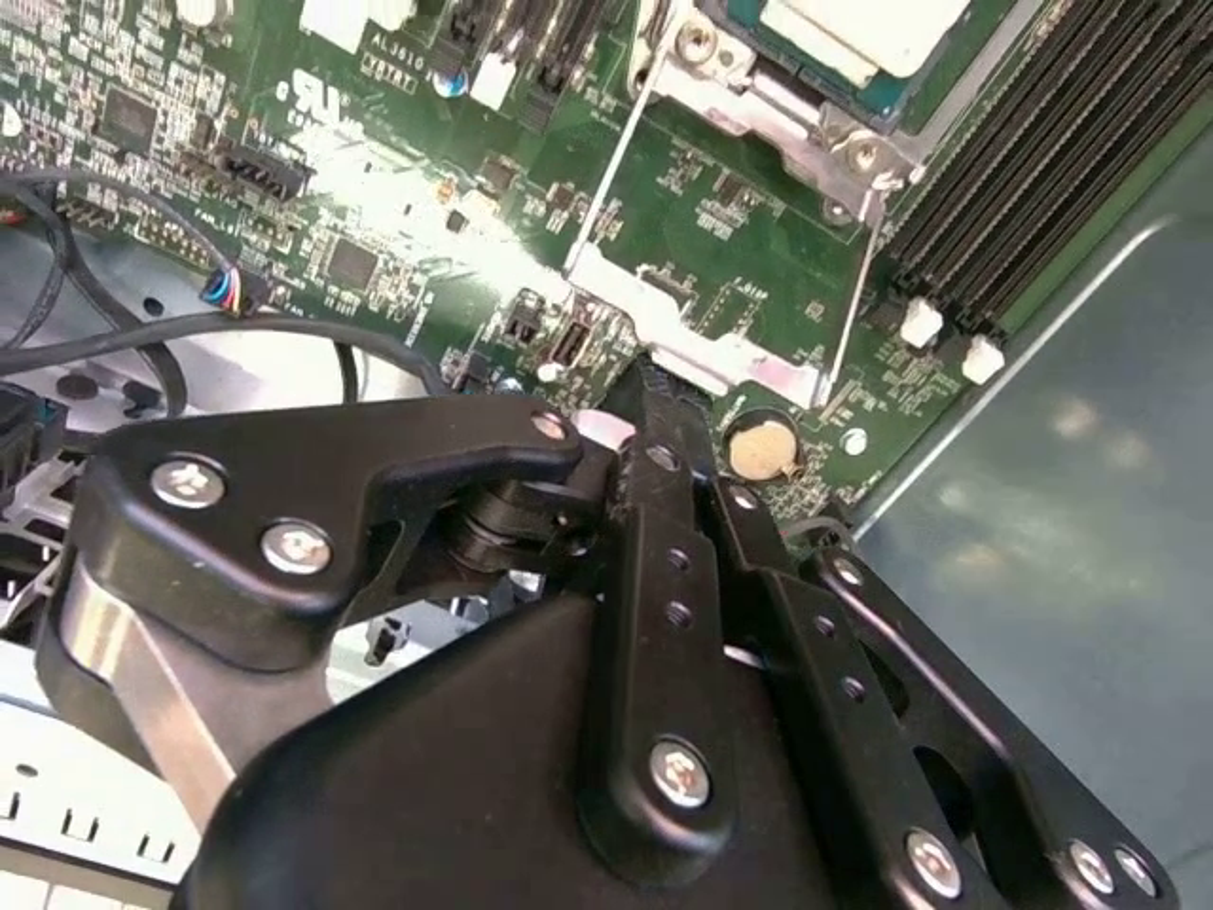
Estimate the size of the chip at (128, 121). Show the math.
Physical size: about 1.2 cm
Edge pixels: (103, 113), (155, 130)
Size in the image = sqrt((155 - 103)^2 + (130 - 113)^2) = 55 px
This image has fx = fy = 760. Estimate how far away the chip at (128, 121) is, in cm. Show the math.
Distance = focal length * physical size / size in the image = 760 * 1.2 / 55 = 16.6 cm
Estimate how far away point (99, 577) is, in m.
0.066
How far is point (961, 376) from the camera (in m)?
0.208
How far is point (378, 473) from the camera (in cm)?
8.5
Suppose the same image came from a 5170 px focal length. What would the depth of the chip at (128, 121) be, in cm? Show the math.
Distance = focal length * physical size / size in the image = 5170 * 1.2 / 55 = 112.8 cm
